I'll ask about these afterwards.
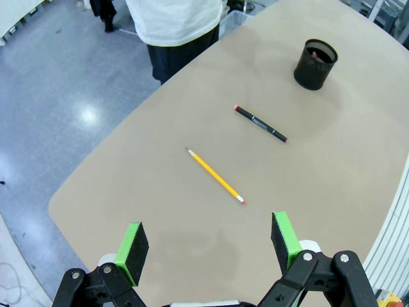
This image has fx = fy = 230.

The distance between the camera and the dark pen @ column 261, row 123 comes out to 48 cm.
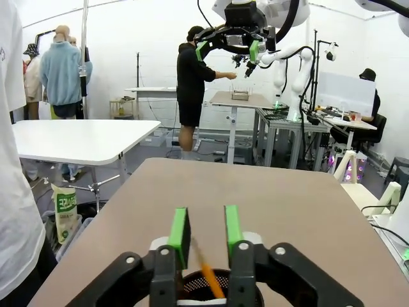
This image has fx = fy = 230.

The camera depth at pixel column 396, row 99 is 253 cm.
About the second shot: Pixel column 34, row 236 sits 41 cm from the camera.
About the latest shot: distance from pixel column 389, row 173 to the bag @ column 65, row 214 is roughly 351 cm
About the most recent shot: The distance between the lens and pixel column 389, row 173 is 236 cm.
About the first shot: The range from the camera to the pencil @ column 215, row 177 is 44 cm.
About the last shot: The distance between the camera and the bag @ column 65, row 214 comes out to 135 cm.
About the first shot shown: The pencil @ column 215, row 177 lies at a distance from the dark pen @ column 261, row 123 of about 15 cm.
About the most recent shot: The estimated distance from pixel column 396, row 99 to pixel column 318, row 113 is 165 cm.
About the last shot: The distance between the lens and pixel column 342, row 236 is 39 cm.
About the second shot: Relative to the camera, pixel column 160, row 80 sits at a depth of 385 cm.
